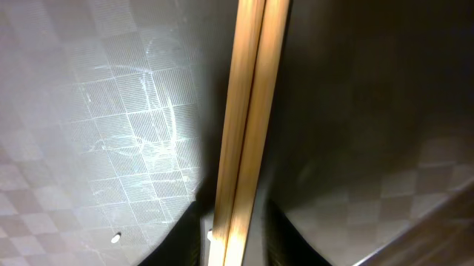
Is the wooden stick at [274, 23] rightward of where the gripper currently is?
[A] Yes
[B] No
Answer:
[A] Yes
